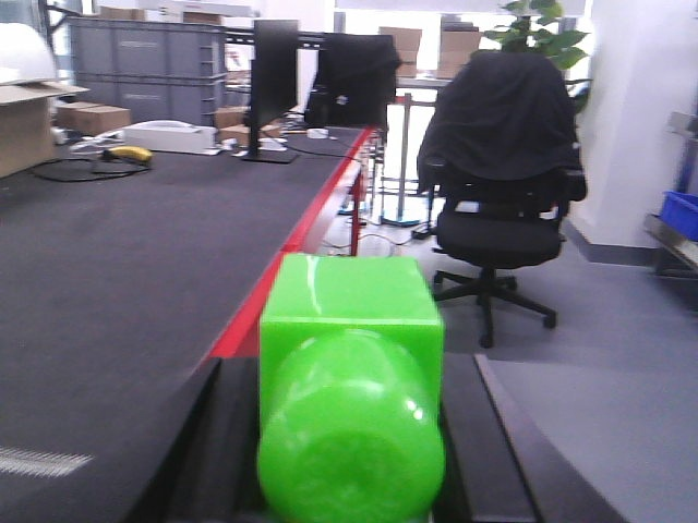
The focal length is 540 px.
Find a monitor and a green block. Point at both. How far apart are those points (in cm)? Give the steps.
Monitor: pixel (273, 88), depth ~ 169.8 cm
Green block: pixel (351, 327), depth ~ 9.3 cm
Difference across the image ~ 52.8 cm
Depth difference = 169.8 - 9.3 = 160.5 cm
Distance = sqrt(difference across the image**2 + depth difference**2) = sqrt(52.8**2 + 160.5**2) = 169.0 cm
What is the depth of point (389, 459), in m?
0.081
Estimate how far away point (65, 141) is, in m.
1.801
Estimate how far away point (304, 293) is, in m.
0.103
